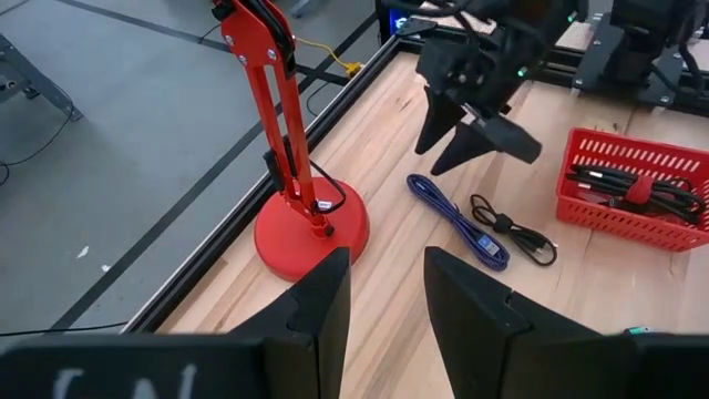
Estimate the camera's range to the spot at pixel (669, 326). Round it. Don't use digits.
thirty-five centimetres
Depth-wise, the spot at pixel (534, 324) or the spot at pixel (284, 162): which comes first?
the spot at pixel (534, 324)
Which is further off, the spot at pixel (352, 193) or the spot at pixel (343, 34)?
the spot at pixel (343, 34)
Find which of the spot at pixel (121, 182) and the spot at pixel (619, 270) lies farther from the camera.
the spot at pixel (121, 182)
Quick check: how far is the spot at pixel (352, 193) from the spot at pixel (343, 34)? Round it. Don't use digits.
two hundred twenty centimetres
